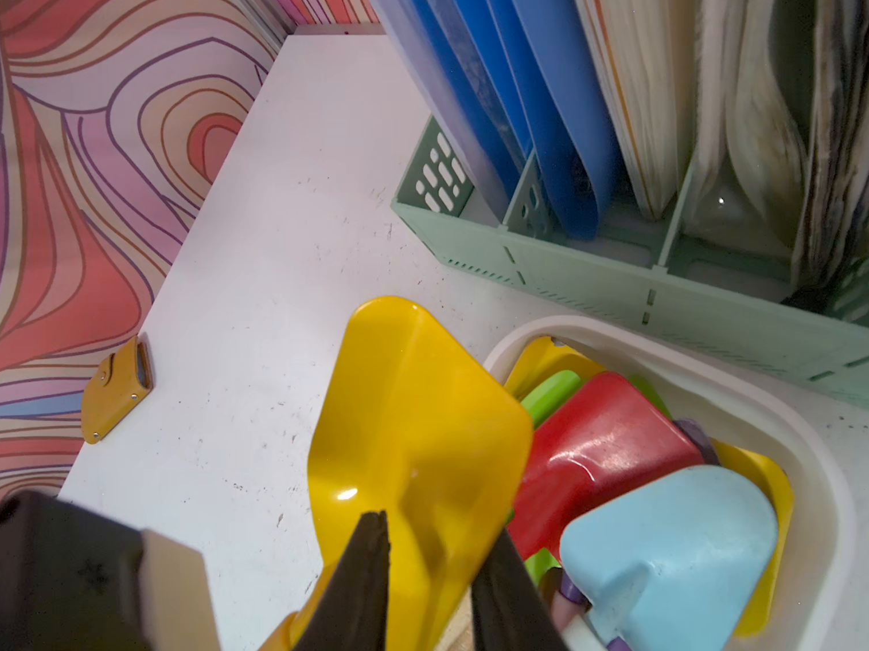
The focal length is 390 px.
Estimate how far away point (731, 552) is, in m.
0.169
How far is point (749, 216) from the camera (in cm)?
21.9
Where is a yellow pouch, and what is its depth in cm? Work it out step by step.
Position in the image: (120, 384)
Edge pixels: (81, 421), (147, 355)
Size in the image = √((147 − 81)² + (421 − 355)²) = 93 px
True size ≈ 10.9 cm
Distance from the camera = focal length × true size ÷ size in the image = 390 × 10.9 ÷ 93 = 45.7 cm
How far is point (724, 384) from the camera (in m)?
0.177
